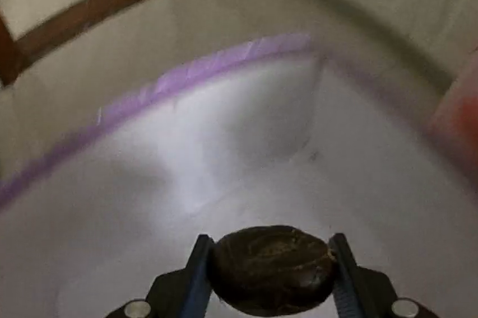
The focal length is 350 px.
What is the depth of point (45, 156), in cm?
14.6
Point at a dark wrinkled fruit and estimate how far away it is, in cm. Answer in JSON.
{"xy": [267, 270], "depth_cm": 10.0}
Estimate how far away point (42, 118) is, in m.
0.92
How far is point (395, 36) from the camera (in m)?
0.96
